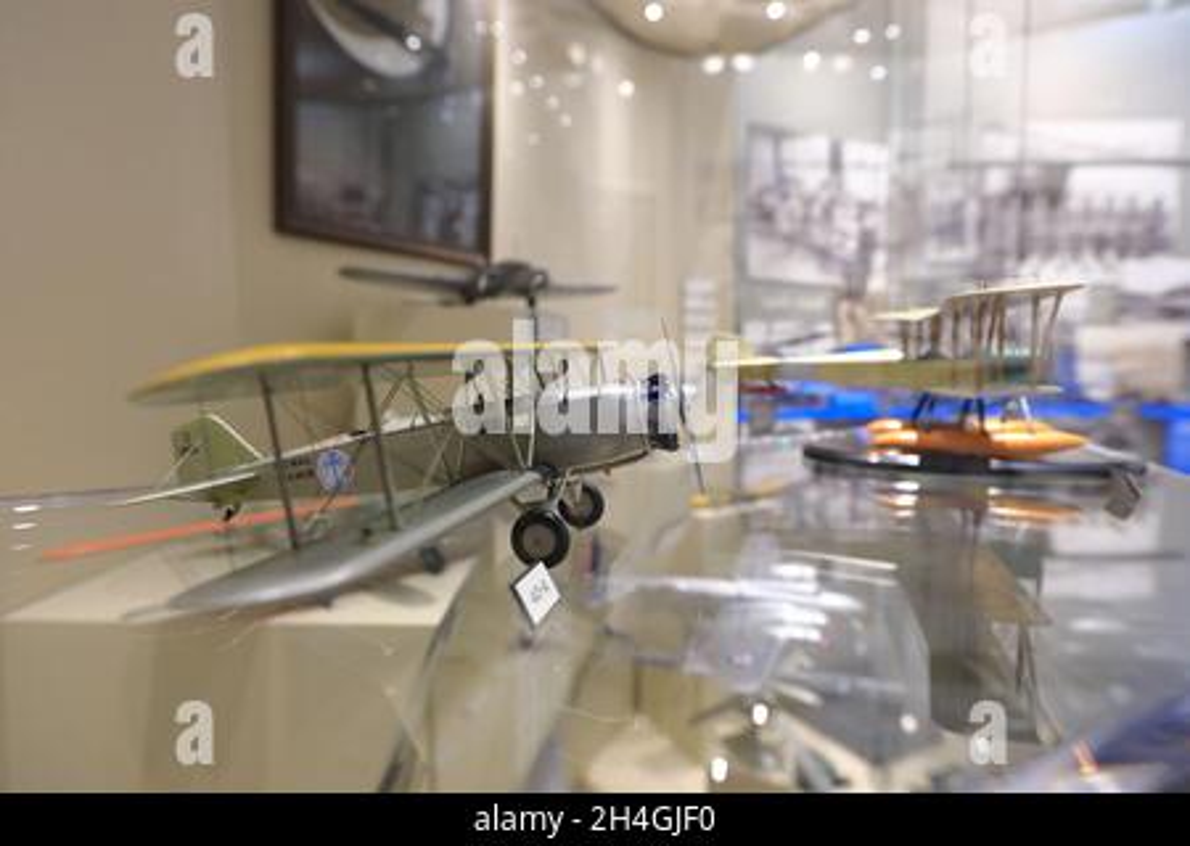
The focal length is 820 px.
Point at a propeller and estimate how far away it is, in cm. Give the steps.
Pixel: (683, 413)
Endpoints: (662, 318), (704, 498)
Apparent size = sqrt((704 - 662)**2 + (498 - 318)**2) = 185 px
Actual size ~ 6.9 cm
Distance from the camera = focal length * actual size / apparent size = 820 * 6.9 / 185 = 30.6 cm
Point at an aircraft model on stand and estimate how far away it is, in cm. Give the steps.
Pixel: (397, 461)
Endpoints: (117, 503), (678, 440)
Apparent size = sqrt((678 - 117)**2 + (503 - 440)**2) = 565 px
Actual size ~ 19.1 cm
Distance from the camera = focal length * actual size / apparent size = 820 * 19.1 / 565 = 27.7 cm
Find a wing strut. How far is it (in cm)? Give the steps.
Pixel: (278, 461)
Endpoints: (263, 374), (294, 551)
Apparent size = sqrt((294 - 263)**2 + (551 - 374)**2) = 180 px
Actual size ~ 4.9 cm
Distance from the camera = focal length * actual size / apparent size = 820 * 4.9 / 180 = 22.3 cm
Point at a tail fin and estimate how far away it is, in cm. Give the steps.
Pixel: (210, 450)
Endpoints: (175, 453), (252, 448)
Apparent size = sqrt((252 - 175)**2 + (453 - 448)**2) = 77 px
Actual size ~ 2.6 cm
Distance from the camera = focal length * actual size / apparent size = 820 * 2.6 / 77 = 27.7 cm
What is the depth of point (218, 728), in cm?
22.4
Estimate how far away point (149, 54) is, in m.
0.296
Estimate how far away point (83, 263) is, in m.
0.293
